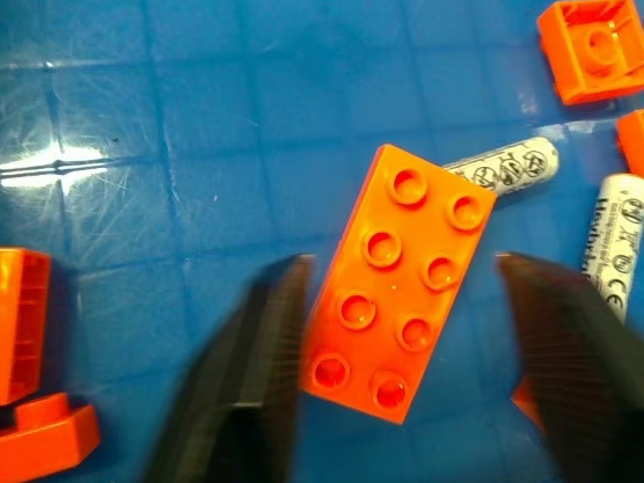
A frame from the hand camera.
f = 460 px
The camera sees the surface at (517, 94) at a depth of 152 millimetres.
The z-distance from the camera to the surface at (2, 118) is 115 millimetres.
The distance from the camera to the surface at (17, 266) is 97 millimetres.
The camera is separated from the surface at (291, 419) by 80 millimetres.
The distance between the lens and the surface at (279, 199) is 128 millimetres.
